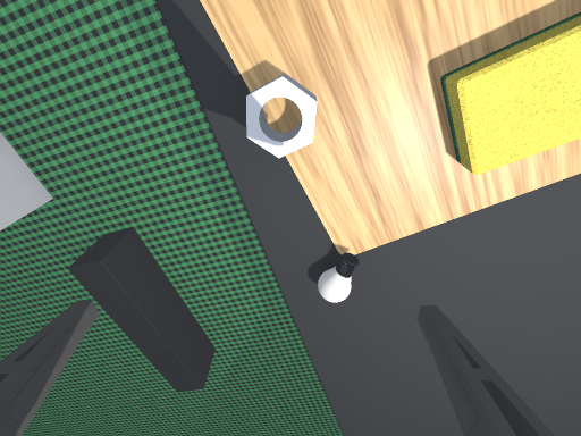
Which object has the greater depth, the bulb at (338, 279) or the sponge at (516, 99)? the bulb
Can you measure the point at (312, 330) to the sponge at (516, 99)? 9.4 inches
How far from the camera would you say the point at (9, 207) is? 40.6 inches
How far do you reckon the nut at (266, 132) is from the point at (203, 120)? 36.5 inches
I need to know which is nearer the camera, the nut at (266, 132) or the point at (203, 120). the nut at (266, 132)
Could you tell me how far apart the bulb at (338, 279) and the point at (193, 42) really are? 7.1 inches
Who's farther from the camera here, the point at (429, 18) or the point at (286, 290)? the point at (286, 290)
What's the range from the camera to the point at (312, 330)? 11.3 inches
